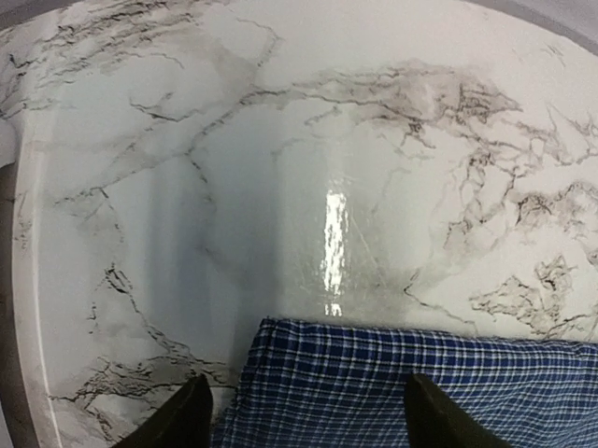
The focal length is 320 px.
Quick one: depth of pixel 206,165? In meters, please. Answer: 0.115 m
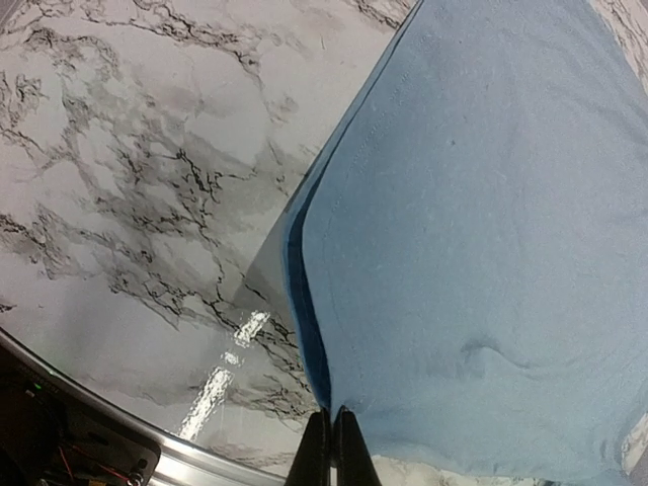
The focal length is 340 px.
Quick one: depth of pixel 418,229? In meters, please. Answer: 0.208 m
